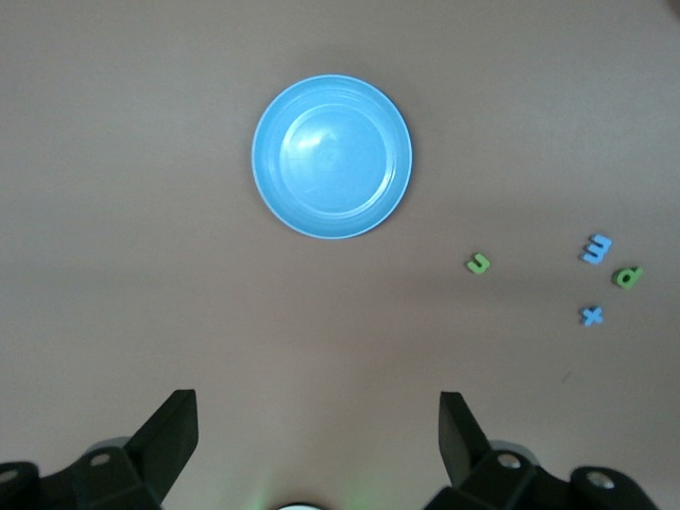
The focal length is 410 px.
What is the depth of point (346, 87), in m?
0.497
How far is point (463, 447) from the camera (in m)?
0.117
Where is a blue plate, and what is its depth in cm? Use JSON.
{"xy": [332, 143], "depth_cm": 52.3}
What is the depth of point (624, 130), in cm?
51.1
